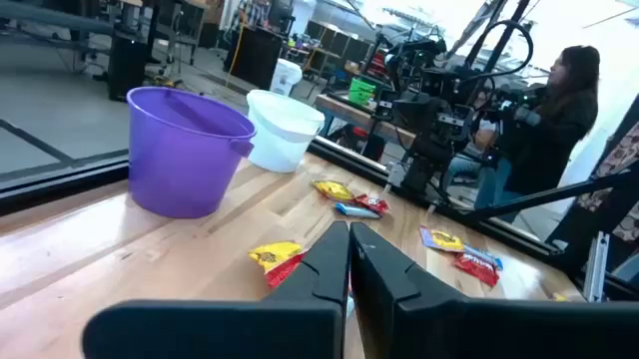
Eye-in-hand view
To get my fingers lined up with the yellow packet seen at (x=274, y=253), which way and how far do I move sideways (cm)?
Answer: It comes to 6.3 cm to the left.
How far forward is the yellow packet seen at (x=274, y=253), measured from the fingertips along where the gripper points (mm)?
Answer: About 208 mm.
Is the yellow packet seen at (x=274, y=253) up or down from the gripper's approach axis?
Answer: It's down in the gripper's frame.
